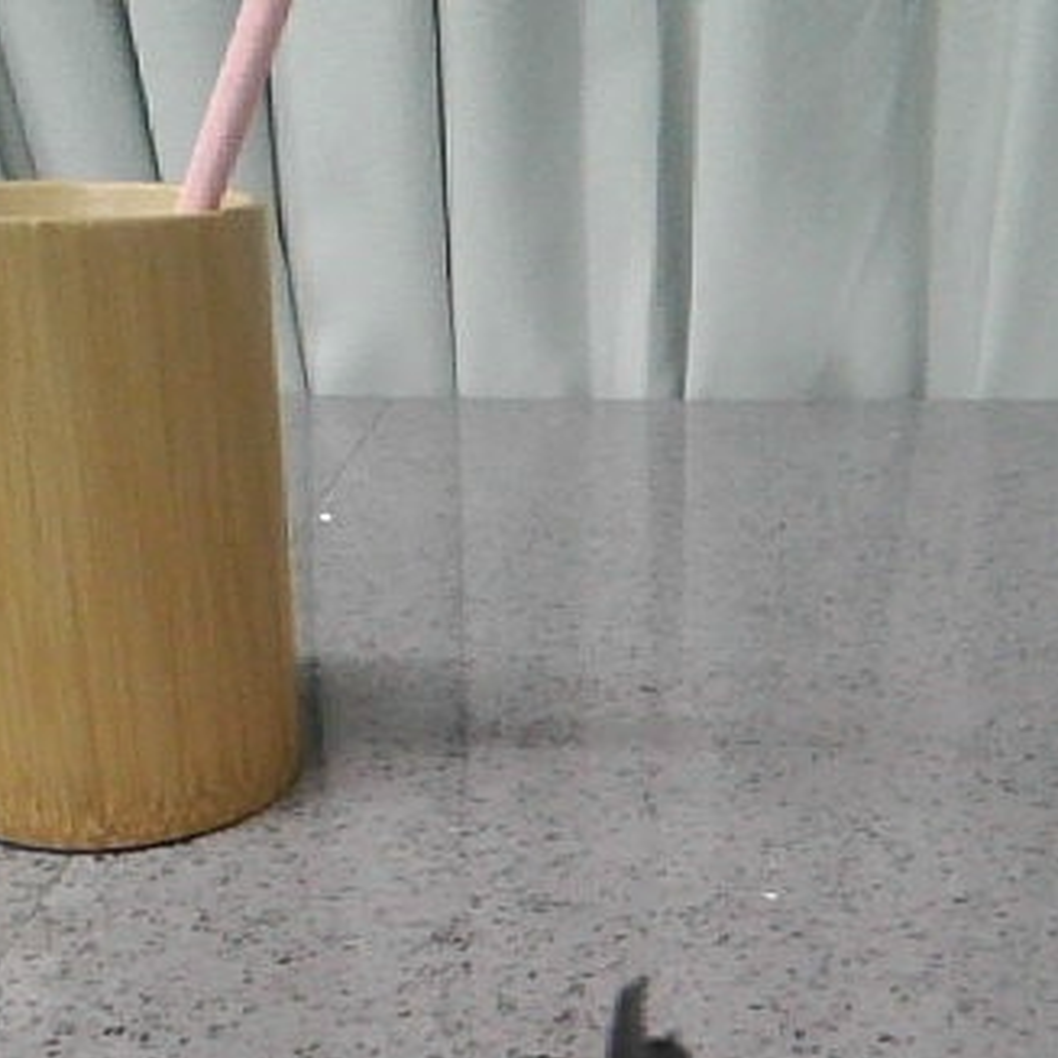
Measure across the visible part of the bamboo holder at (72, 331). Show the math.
Physical size ≈ 14.9 cm
Edges: (53, 182), (113, 845)
Apparent size = sqrt((113 - 53)^2 + (845 - 182)^2) = 666 px
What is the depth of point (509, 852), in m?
0.344
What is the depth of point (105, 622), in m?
0.323
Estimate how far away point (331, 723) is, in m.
0.408
